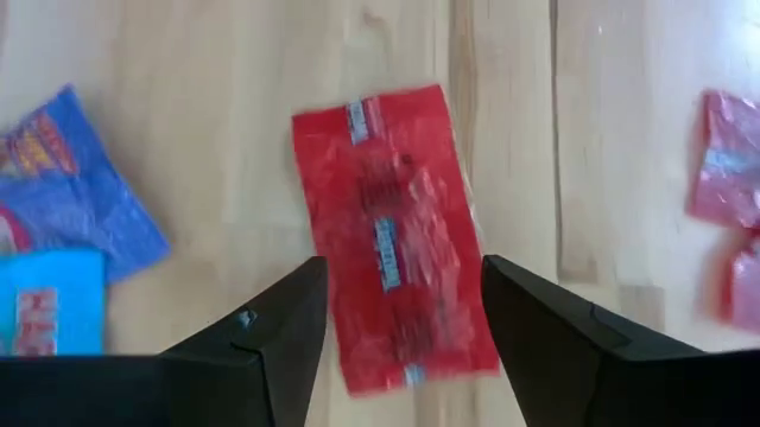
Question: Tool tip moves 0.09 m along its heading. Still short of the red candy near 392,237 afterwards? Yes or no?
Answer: No.

